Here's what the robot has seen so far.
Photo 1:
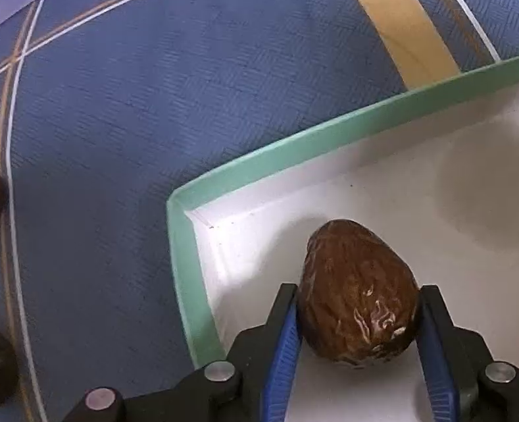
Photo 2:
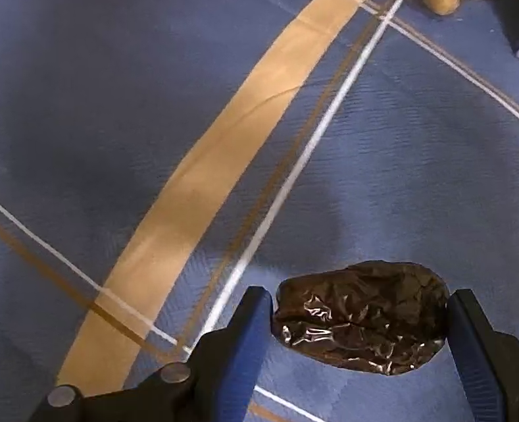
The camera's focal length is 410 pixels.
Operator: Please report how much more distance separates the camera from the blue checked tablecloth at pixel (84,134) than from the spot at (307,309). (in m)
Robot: 0.059 m
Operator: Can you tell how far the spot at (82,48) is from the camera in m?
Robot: 0.186 m
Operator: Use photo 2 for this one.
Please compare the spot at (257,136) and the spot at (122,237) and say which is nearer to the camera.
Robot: The spot at (122,237)
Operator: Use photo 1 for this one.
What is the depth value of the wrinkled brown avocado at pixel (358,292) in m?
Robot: 0.102 m
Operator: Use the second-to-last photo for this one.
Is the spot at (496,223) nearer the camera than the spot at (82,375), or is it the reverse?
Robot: The spot at (496,223)
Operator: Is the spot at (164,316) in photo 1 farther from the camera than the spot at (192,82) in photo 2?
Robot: Nope
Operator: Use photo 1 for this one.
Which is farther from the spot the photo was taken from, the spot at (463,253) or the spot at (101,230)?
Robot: The spot at (101,230)
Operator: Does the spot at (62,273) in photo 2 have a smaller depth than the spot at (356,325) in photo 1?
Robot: Nope
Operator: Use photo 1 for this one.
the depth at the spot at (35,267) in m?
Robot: 0.164 m
